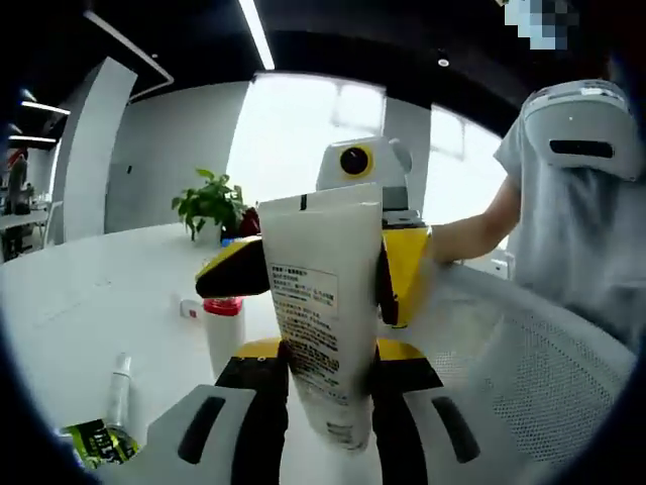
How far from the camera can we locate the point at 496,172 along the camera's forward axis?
95.47 inches

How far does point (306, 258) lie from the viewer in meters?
0.070

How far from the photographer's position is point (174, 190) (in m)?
2.159

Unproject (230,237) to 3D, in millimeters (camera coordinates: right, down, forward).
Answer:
(-458, -22, 942)

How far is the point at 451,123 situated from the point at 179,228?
3331mm

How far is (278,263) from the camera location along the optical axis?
0.077 m

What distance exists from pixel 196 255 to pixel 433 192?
2.633m

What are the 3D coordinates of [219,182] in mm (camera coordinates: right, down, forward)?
(-524, -292, 917)

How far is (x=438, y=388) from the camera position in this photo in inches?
2.14

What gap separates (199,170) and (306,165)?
1.639 meters

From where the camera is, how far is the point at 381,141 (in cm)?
15.8

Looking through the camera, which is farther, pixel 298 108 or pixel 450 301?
pixel 298 108

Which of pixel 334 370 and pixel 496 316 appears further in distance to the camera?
pixel 496 316

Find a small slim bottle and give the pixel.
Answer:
(120, 379)

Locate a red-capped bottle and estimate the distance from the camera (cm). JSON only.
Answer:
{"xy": [223, 328], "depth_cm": 17.9}

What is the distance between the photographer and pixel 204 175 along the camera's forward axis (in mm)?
894

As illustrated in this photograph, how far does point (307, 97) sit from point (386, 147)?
2.718m

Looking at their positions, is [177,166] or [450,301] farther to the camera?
[177,166]

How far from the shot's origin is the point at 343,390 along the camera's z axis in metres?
0.077
